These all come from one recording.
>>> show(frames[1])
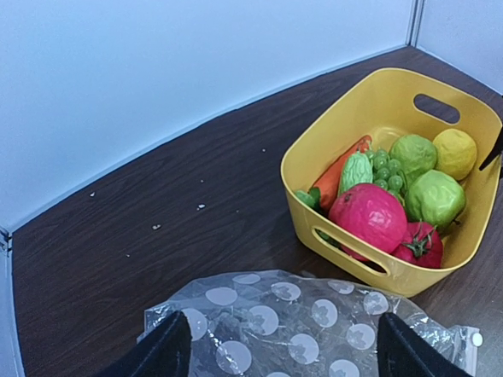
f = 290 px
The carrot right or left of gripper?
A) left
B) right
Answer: B
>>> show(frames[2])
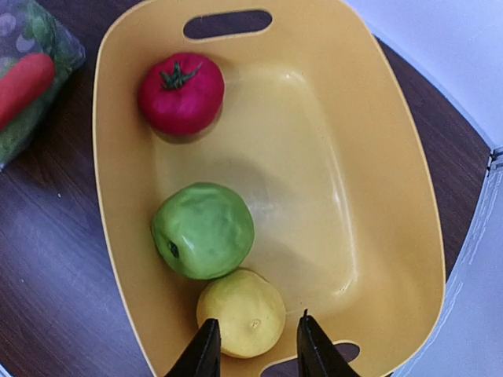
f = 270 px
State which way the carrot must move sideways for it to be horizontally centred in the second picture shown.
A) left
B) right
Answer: B
